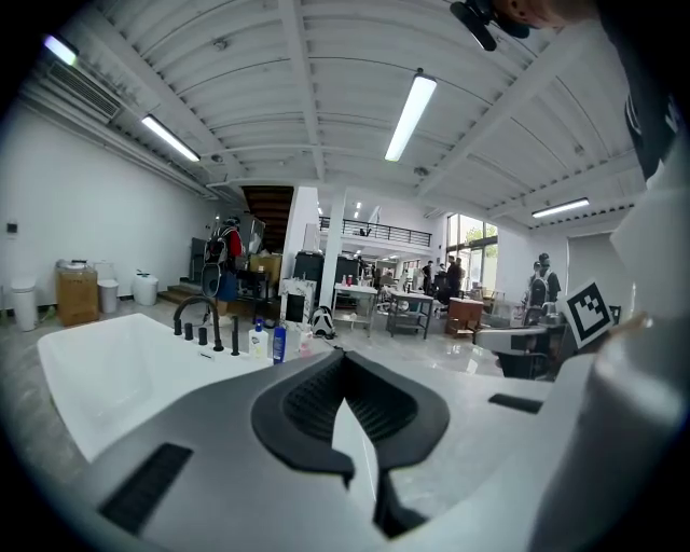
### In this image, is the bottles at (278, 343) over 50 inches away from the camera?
No

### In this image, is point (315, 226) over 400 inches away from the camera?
No

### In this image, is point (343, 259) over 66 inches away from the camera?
Yes

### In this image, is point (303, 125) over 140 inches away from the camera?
No

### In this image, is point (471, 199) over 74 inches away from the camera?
Yes

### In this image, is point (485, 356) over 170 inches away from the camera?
No

